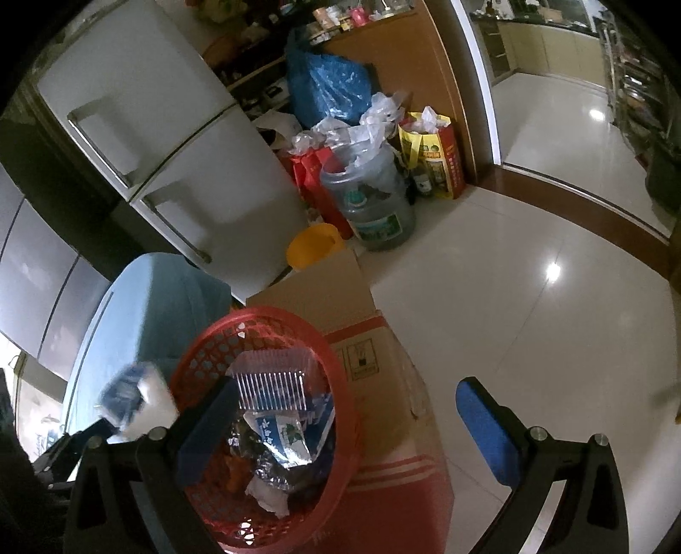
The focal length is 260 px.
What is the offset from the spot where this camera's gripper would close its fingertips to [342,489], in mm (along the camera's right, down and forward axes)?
(-2, 88, 7)

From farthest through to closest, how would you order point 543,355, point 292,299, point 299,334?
point 543,355
point 292,299
point 299,334

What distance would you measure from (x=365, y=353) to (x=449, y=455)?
1.499 feet

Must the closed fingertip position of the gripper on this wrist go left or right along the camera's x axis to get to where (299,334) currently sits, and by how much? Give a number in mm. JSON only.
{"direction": "left", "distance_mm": 39}

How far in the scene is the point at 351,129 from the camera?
886 mm

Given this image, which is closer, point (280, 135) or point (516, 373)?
point (516, 373)

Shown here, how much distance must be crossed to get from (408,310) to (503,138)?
1.159 metres

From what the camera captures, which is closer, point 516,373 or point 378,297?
point 516,373

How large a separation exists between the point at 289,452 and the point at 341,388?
69mm

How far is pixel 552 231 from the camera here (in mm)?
728

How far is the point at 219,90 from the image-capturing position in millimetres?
619

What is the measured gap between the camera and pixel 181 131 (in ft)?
2.015

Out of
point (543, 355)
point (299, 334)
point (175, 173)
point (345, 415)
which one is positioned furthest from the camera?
point (175, 173)

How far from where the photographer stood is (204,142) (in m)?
0.687

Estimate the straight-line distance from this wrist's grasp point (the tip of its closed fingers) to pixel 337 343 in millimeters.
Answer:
225

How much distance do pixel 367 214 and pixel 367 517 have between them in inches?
33.14

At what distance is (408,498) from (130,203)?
103.4 centimetres

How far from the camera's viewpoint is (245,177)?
0.853m

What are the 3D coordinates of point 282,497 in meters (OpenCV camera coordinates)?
(-0.060, 0.198, 0.197)

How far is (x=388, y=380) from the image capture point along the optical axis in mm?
303

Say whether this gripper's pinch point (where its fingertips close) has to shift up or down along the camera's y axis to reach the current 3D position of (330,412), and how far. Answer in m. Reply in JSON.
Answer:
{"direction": "down", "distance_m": 0.061}

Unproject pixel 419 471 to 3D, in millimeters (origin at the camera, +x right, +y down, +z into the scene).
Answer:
(80, 185, 224)

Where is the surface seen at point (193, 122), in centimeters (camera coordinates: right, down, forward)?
(-50.8, -58.6, 62.5)

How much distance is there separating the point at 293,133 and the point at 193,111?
1.587 ft

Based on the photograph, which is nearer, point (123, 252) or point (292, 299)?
point (292, 299)

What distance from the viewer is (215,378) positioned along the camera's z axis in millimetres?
289

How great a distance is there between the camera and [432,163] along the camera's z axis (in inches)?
34.10
